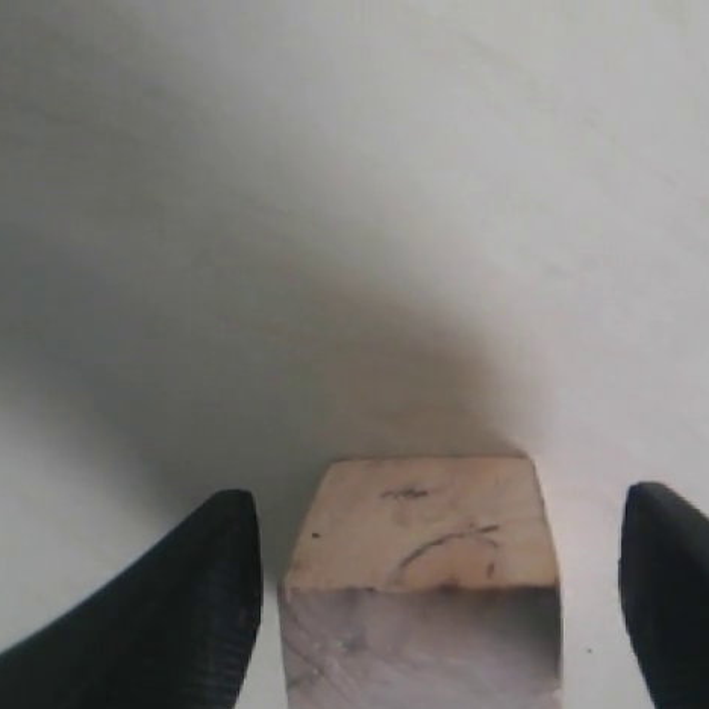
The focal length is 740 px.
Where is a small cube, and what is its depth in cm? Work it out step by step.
Location: (421, 568)
Opposite edges: (281, 592), (558, 592)
Apparent size = 558 - 281 = 277 px
Physical size ~ 3.8 cm
Depth = focal length * physical size / apparent size = 740 * 3.8 / 277 = 10.2 cm
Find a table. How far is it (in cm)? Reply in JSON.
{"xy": [630, 228], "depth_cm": 12.8}
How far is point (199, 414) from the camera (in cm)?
14.1
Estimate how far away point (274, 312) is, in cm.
13.5
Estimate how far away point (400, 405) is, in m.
0.139
